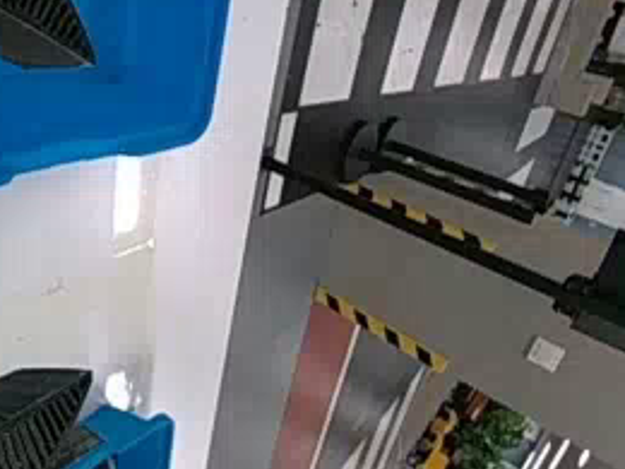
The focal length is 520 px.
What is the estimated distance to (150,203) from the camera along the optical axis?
493 mm

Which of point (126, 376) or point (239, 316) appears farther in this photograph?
point (239, 316)

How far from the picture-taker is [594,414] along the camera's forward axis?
232.3cm

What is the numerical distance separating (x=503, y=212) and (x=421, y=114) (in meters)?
1.139

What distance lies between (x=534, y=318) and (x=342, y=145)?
3.821 feet

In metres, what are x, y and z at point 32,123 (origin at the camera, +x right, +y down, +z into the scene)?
(-0.176, -0.070, 0.314)

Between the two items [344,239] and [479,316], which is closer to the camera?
[479,316]

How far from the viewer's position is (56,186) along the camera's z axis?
1.301 feet

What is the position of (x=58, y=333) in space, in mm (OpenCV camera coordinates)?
(-232, 90, 464)

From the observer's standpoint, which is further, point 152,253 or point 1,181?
point 152,253

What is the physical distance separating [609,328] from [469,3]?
229.0 centimetres

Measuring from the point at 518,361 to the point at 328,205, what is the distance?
45.01 inches

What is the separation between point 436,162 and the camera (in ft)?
8.758

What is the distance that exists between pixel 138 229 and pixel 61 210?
0.091m

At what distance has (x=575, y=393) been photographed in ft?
7.690

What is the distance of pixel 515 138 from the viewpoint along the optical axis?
605.2cm

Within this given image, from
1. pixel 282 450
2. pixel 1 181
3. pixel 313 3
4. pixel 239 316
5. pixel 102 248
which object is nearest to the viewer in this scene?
pixel 1 181

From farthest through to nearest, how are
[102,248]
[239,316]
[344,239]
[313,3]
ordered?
[344,239]
[239,316]
[313,3]
[102,248]

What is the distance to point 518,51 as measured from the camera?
14.949 ft

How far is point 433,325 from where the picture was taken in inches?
103.70

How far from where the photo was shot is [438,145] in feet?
12.419

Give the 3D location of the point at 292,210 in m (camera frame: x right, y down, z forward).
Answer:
(-0.096, -0.110, 2.351)

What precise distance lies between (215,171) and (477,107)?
4019mm
